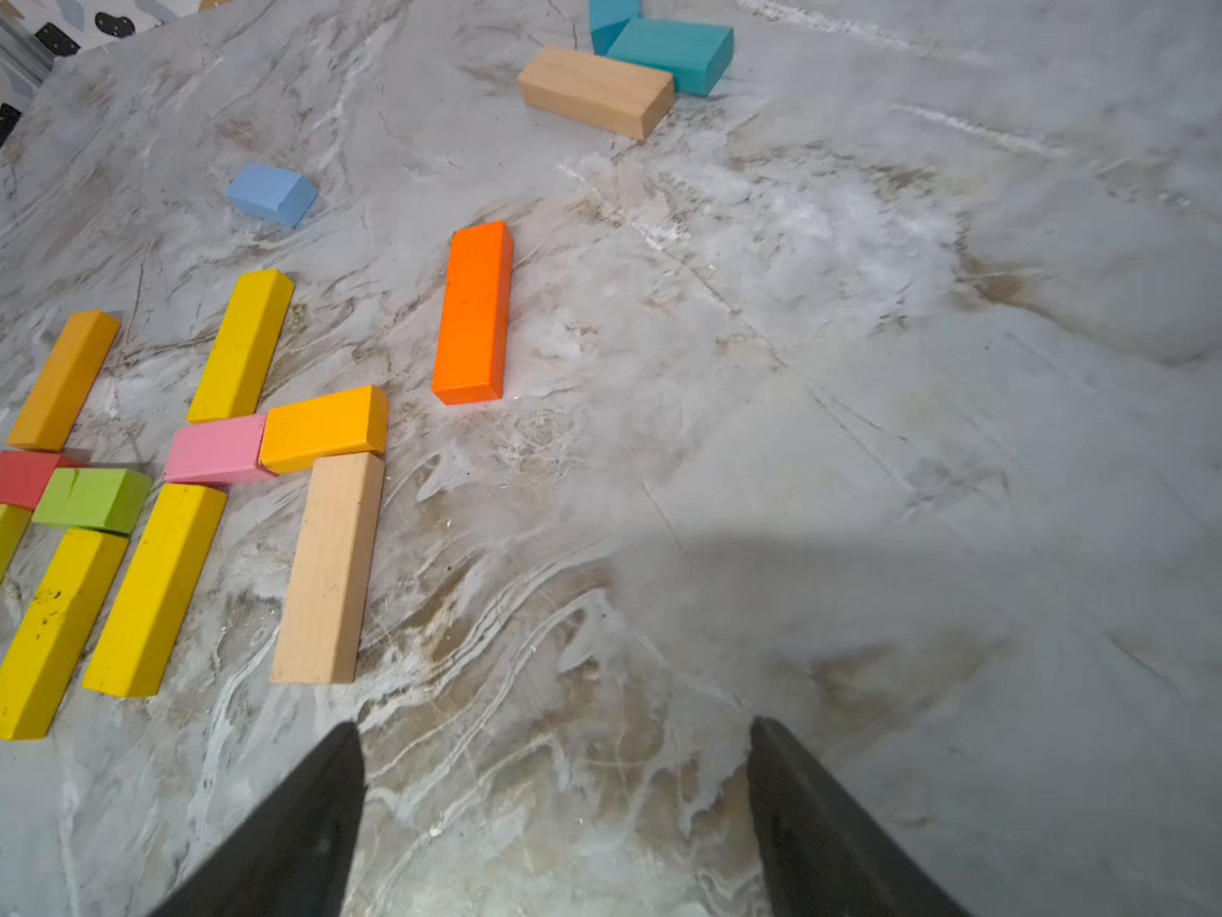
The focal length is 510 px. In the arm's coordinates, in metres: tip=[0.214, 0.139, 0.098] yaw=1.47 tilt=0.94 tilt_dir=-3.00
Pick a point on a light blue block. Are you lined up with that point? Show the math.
Light blue block: pixel (688, 49)
Where the gripper would land if lowered vertically: (644, 733)
Error right in the image ≈ 0.045 m
Error up in the image ≈ 0.292 m
Image right, in the arm's axes = (cos(yaw), sin(yaw)) = (cos(1.47), sin(1.47)) = (0.101, 0.995)
Image up, in the arm's axes = (-sin(yaw), cos(yaw)) = (-0.995, 0.101)
Move = error right × image right + error up × image up = 0.045 × (0.101, 0.995) + 0.292 × (-0.995, 0.101) = (-0.286, 0.074) m
New position = tip + move = (0.214, 0.139) + (-0.286, 0.074) = (-0.072, 0.213) m
Length of the move = √((-0.286)² + 0.074²) = 0.295 m
Lined up (within 0.02 m)? 0.295 ≥ 0.02, so no
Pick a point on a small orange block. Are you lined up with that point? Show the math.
Small orange block: pixel (480, 265)
Where the gripper would land if lowered vertically: (644, 733)
Error right in the image ≈ -0.064 m
Error up in the image ≈ 0.188 m
Image right, in the arm's axes = (cos(yaw), sin(yaw)) = (cos(1.47), sin(1.47)) = (0.101, 0.995)
Image up, in the arm's axes = (-sin(yaw), cos(yaw)) = (-0.995, 0.101)
Move = error right × image right + error up × image up = -0.064 × (0.101, 0.995) + 0.188 × (-0.995, 0.101) = (-0.194, -0.045) m
New position = tip + move = (0.214, 0.139) + (-0.194, -0.045) = (0.020, 0.094) m
Length of the move = √((-0.194)² + (-0.045)²) = 0.199 m
Lined up (within 0.02 m)? 0.199 ≥ 0.02, so no
